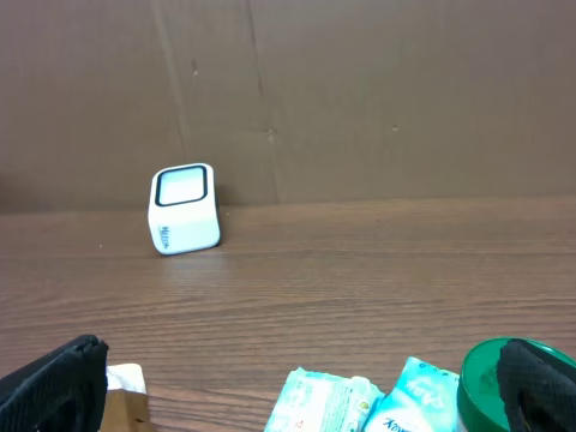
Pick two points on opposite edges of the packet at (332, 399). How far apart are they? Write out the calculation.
True size ≈ 7.2 cm
Edges: (279, 399), (381, 399)
Size in the image = 381 - 279 = 102 px
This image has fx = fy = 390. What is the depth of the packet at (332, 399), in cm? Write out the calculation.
Depth = focal length · true size / size in the image = 390 · 7.2 / 102 = 27.5 cm
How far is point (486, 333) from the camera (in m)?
0.340
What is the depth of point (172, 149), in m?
0.652
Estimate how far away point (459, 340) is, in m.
0.336
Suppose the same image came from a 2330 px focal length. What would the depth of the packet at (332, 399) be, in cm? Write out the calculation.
Depth = focal length · true size / size in the image = 2330 · 7.2 / 102 = 164.5 cm
